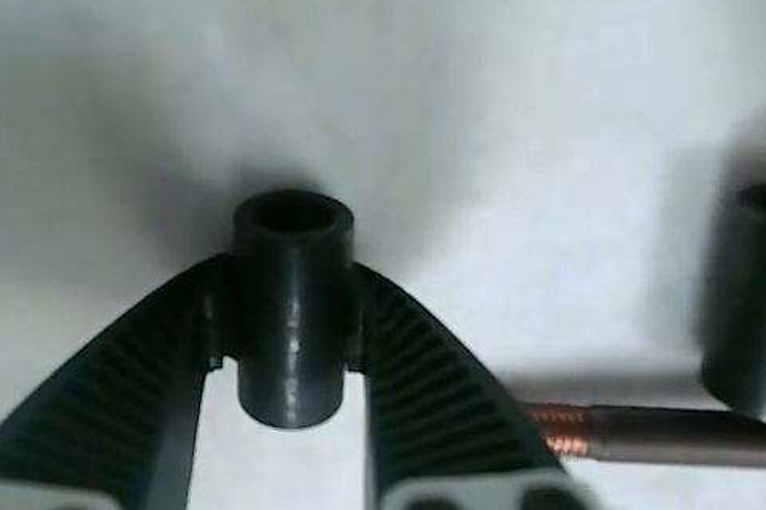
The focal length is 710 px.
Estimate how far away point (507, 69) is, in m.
0.13
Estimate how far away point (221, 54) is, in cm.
12.9
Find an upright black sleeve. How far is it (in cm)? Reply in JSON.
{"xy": [291, 302], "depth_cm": 11.9}
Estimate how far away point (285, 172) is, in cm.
13.9
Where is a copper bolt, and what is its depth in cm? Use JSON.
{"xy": [660, 432], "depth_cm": 14.7}
